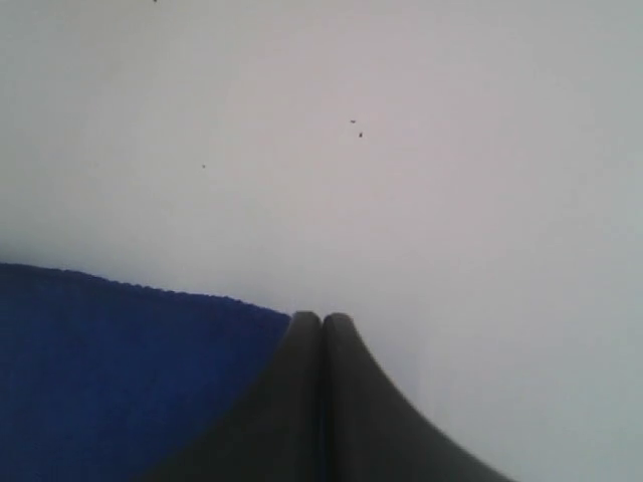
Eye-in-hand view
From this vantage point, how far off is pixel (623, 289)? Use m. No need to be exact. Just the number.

0.14

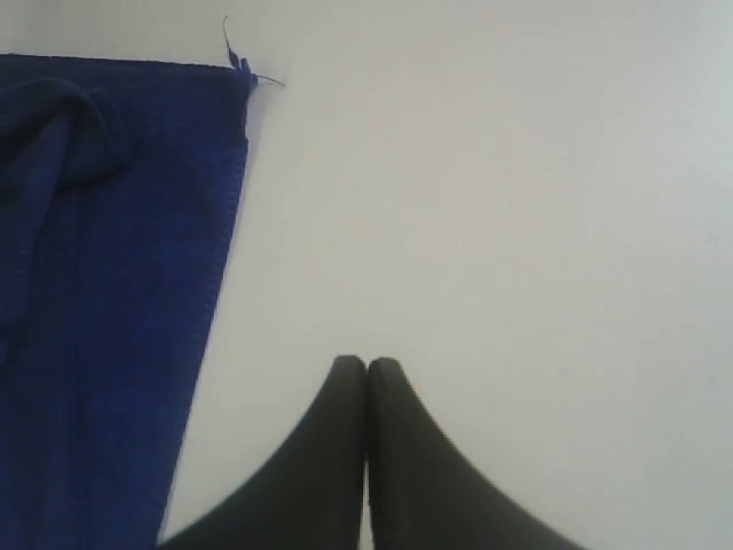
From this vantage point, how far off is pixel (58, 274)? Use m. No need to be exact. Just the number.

0.30

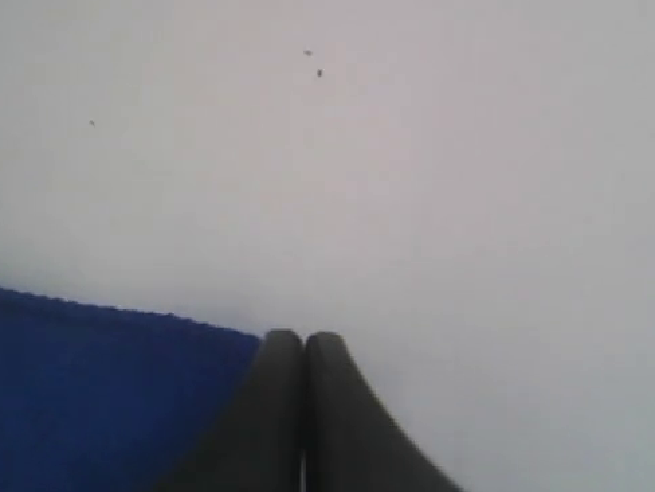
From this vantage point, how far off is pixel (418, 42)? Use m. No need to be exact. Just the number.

0.16

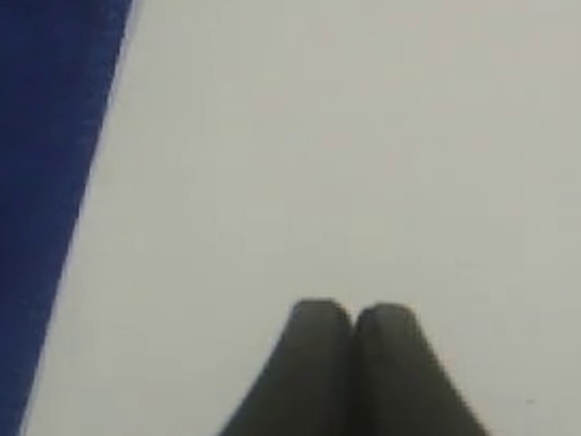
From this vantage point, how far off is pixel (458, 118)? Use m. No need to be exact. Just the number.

0.26

